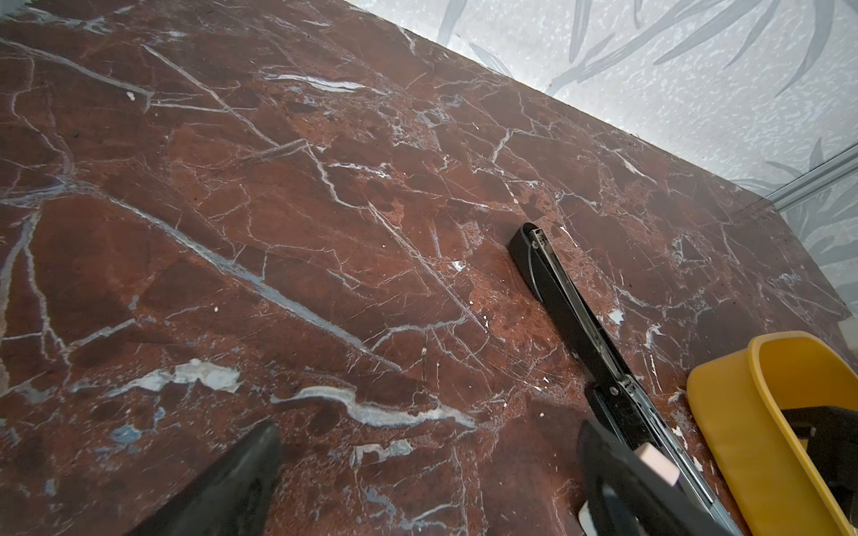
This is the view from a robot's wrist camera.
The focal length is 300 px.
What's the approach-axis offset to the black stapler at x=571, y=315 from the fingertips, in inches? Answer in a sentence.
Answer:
The forward distance from the fingertips along the tool axis to the black stapler at x=571, y=315 is 5.6 inches.
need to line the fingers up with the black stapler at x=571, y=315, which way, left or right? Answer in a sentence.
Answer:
To line up with the black stapler at x=571, y=315, the gripper must shift right.
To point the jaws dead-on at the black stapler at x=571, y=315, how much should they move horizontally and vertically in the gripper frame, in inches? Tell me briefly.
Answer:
It's 4.8 inches to the right and 2.3 inches down.
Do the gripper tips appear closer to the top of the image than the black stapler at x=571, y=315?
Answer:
No.
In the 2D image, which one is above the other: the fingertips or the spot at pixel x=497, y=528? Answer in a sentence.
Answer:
The fingertips appear above the spot at pixel x=497, y=528 in the 2D image.
